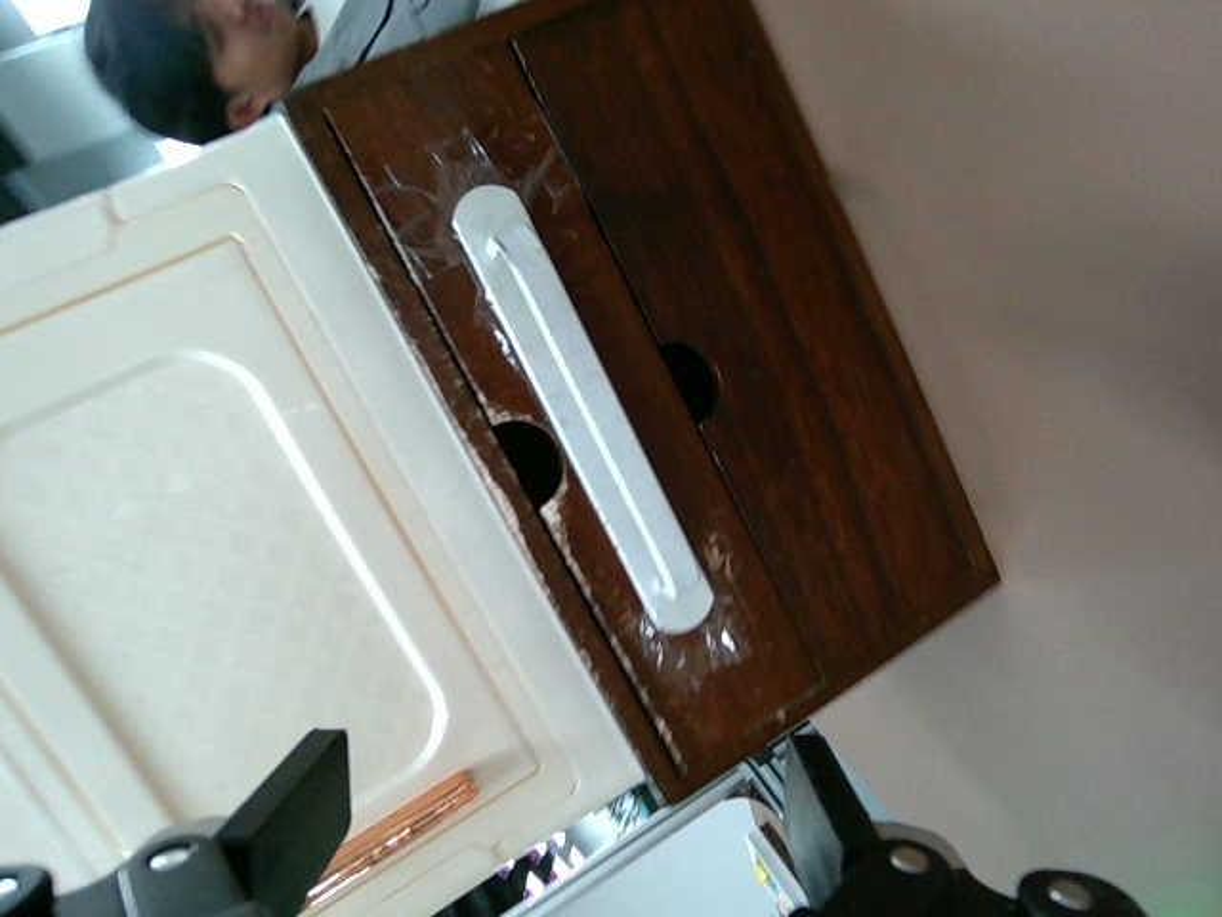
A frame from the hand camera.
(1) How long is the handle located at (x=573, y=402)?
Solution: 8 inches
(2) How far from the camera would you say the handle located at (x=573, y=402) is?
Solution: 12 inches
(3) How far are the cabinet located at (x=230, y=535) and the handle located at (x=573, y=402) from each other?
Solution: 6 inches
